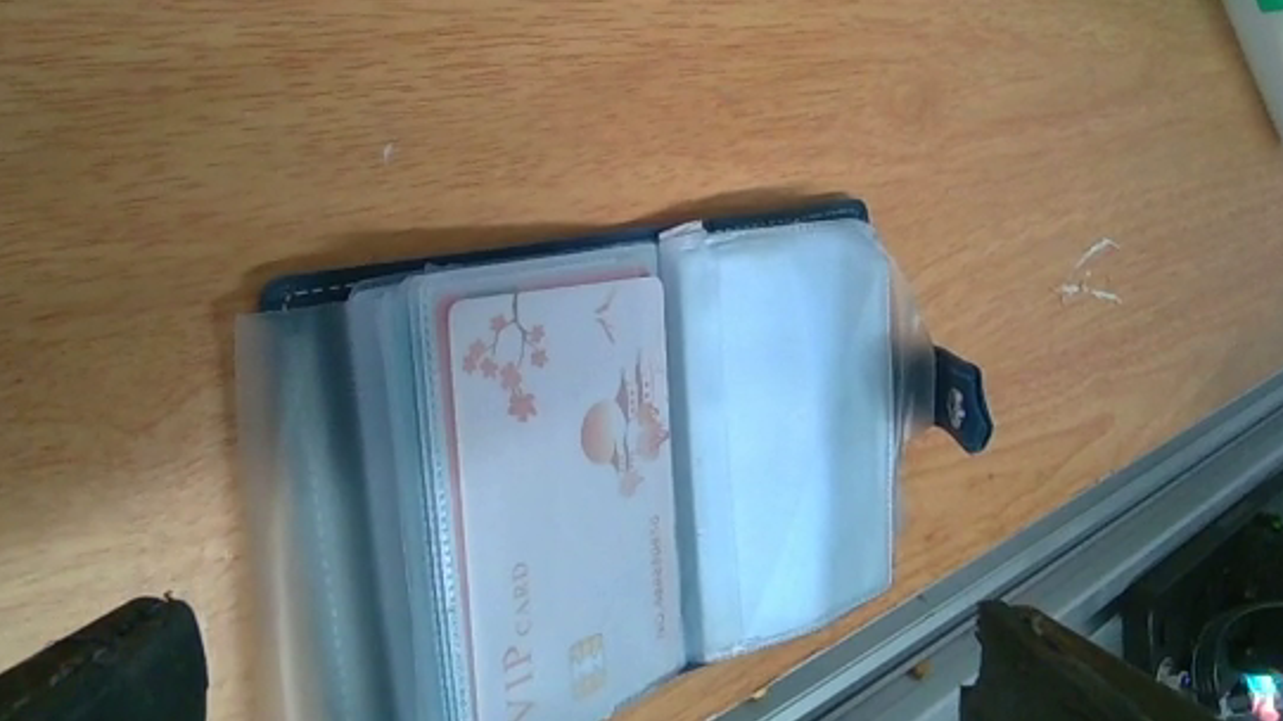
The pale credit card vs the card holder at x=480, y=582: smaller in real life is the pale credit card.
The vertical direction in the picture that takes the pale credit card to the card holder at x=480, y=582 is down.
